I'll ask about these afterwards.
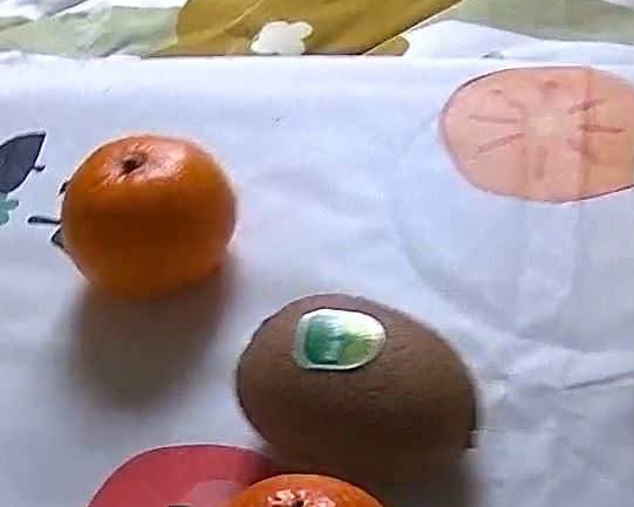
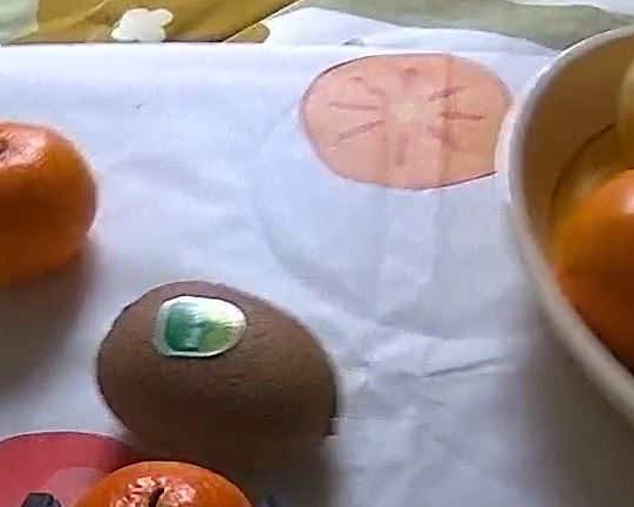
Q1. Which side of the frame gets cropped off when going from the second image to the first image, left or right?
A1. right

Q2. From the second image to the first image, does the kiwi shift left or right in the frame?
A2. right

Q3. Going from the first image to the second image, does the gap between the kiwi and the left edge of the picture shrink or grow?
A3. shrink

